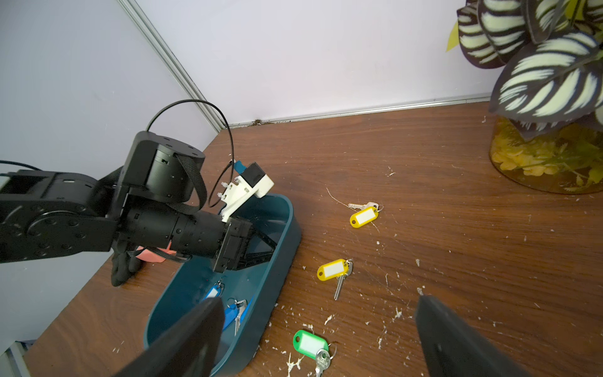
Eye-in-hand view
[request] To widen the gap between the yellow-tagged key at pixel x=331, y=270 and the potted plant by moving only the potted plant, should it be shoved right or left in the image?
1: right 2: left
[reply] 1
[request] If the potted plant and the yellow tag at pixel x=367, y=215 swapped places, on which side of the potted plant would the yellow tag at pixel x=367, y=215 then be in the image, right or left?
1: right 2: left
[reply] 1
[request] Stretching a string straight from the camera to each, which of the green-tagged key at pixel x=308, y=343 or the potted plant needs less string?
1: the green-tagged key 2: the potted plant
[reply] 2
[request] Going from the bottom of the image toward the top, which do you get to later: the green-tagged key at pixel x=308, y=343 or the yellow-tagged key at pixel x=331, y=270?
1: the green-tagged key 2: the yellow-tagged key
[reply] 2
